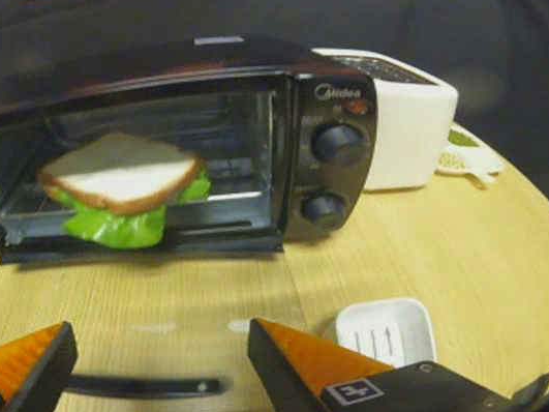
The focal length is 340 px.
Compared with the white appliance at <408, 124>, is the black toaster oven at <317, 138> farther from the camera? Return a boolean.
false
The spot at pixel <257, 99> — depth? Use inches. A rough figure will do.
9 inches
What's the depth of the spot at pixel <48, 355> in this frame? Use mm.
93 millimetres
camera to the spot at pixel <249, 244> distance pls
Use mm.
294 millimetres
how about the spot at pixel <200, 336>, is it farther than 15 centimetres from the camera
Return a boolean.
true
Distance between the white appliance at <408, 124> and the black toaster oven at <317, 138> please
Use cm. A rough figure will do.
14 centimetres
